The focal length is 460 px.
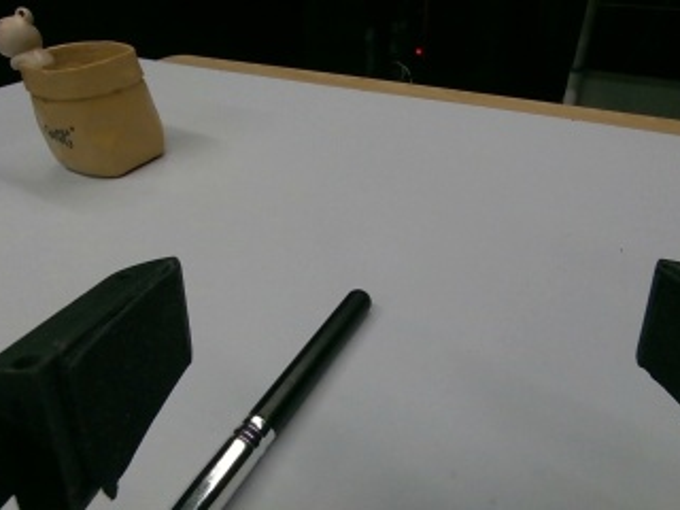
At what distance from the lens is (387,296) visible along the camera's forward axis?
0.22 meters

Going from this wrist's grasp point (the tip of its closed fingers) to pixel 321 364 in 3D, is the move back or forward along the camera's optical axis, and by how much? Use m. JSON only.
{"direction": "forward", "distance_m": 0.063}

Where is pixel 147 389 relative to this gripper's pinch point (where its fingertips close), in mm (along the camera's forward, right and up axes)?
(-35, -47, -15)

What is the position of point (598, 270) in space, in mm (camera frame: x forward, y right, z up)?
(216, 126, -8)

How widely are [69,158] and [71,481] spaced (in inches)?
13.16

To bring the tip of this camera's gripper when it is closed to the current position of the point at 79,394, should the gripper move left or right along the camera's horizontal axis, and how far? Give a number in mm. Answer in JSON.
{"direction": "left", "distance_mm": 49}

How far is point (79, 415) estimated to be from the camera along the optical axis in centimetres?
6.1

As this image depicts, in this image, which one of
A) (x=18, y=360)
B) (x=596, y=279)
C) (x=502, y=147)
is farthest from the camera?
(x=502, y=147)

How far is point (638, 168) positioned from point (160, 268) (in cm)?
31.8

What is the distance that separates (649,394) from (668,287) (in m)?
0.11

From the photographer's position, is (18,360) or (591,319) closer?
(18,360)

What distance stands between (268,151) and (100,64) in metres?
0.12

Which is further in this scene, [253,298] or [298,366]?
[253,298]

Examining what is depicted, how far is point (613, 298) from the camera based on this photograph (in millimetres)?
200

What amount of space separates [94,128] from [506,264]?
28.0 cm

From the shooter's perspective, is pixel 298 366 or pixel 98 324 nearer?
pixel 98 324

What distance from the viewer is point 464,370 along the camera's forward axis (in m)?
0.18

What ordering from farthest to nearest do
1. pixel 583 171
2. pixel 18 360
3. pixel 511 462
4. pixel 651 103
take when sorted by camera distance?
1. pixel 651 103
2. pixel 583 171
3. pixel 511 462
4. pixel 18 360

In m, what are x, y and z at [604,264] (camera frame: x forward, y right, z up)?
(0.219, 0.131, -0.005)

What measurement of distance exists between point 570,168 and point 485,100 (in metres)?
0.19

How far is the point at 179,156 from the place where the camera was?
0.36 m

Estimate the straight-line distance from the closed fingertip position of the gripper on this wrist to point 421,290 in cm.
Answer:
10.9

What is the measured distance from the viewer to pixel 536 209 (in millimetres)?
265

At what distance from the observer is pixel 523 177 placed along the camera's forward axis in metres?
0.30

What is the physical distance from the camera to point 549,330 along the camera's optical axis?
18.9 centimetres

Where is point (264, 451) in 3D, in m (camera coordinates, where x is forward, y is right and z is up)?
(0.153, -0.024, -0.065)

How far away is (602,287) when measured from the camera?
0.679 ft
